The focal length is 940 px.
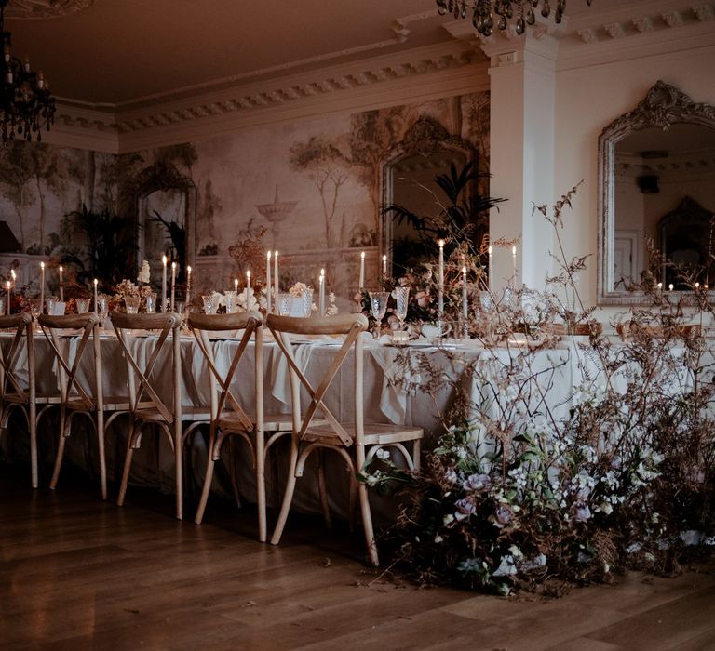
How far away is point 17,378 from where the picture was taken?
19.0ft

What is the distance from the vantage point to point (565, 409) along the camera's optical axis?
3.67 metres

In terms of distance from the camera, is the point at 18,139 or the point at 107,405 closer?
the point at 107,405

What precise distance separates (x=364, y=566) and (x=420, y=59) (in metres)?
6.58

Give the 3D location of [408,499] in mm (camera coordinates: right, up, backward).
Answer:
(208, -715, -3844)

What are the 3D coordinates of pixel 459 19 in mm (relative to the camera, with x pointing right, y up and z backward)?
(865, 2602, -7961)

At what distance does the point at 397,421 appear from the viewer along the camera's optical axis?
154 inches

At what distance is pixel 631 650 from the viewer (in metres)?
2.60

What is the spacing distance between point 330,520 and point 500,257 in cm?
449

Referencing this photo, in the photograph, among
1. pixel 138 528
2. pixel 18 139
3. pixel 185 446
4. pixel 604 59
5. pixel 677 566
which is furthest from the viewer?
pixel 18 139

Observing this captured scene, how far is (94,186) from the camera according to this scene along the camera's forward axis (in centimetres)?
1223

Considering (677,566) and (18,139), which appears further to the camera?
(18,139)

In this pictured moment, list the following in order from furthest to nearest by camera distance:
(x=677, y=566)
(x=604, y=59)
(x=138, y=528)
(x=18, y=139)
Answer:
(x=18, y=139) → (x=604, y=59) → (x=138, y=528) → (x=677, y=566)

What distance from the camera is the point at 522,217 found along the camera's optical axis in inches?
318

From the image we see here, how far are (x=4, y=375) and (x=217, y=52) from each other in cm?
507

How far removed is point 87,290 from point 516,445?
800cm

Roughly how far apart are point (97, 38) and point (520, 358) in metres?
7.15

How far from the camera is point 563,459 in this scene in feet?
11.1

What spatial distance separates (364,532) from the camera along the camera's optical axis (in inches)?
146

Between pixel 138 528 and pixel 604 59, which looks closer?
pixel 138 528

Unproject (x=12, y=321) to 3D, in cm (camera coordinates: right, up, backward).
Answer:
(-194, 2, -527)

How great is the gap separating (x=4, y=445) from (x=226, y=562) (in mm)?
3074

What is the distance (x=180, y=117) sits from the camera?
11.5 meters
